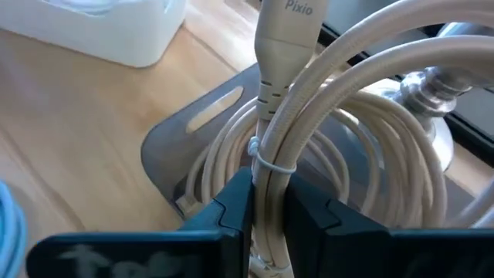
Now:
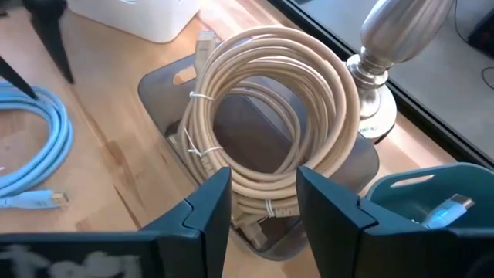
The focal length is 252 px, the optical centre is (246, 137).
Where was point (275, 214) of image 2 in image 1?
out of view
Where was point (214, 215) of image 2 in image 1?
on the gripper
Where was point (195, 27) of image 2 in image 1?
[183, 42]
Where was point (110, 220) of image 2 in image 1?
out of view
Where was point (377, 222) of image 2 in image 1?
on the gripper
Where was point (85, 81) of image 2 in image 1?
[37, 134]
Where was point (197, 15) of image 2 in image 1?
[184, 25]
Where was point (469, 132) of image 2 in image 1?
hidden
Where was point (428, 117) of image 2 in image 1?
[473, 134]
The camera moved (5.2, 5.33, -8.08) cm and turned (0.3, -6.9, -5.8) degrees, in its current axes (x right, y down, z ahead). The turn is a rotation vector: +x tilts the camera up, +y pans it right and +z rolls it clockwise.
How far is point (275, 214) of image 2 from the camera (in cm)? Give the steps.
Same point in image 1: out of view, so can't triangulate
Depth ≈ 20.7 cm
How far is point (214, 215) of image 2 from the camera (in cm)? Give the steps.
Same point in image 1: it moves with the camera, so can't triangulate
Depth ≈ 6.7 cm
